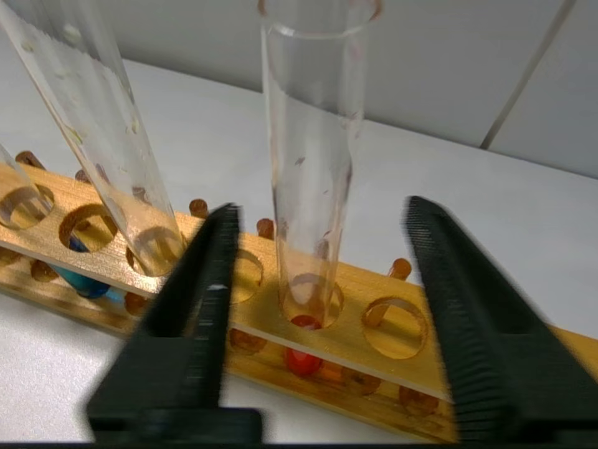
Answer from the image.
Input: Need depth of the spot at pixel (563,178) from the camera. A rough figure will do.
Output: 0.30 m
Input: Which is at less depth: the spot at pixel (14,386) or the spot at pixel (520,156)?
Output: the spot at pixel (14,386)
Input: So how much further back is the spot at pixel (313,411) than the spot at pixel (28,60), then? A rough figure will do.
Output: 0.13 m
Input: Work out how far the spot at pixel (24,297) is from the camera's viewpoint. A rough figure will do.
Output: 0.22 m
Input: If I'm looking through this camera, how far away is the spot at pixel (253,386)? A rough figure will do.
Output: 0.21 m
